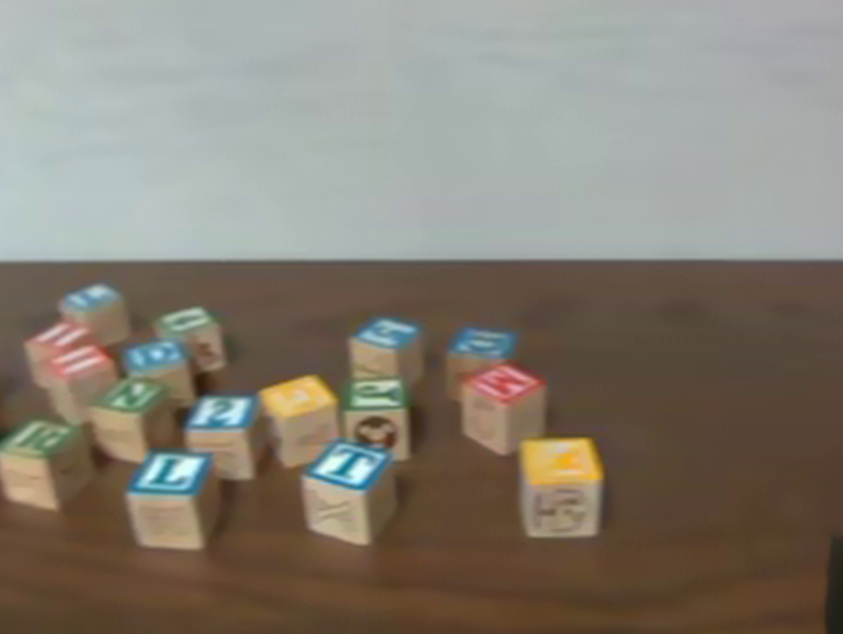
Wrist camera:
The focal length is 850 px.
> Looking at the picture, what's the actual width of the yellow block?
3 cm
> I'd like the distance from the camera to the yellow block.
36 cm
